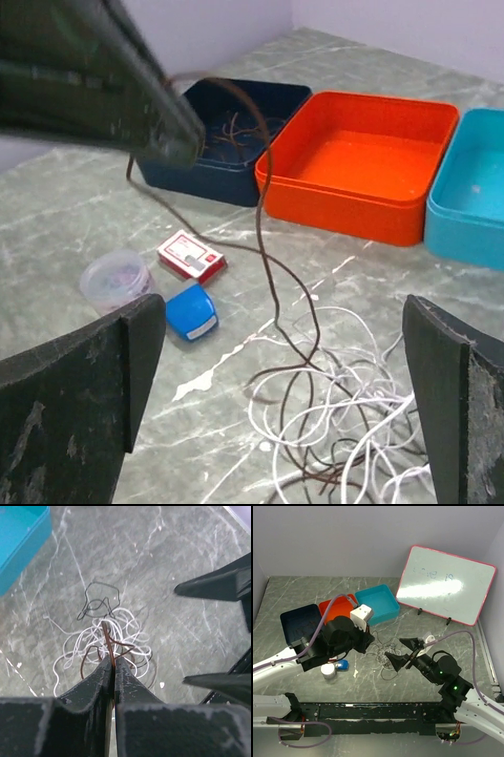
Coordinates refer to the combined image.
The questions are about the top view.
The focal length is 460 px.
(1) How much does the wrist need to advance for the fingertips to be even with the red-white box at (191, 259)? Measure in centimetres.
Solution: 21.0
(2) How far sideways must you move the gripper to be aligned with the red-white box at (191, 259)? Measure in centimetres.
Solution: 10.6 left
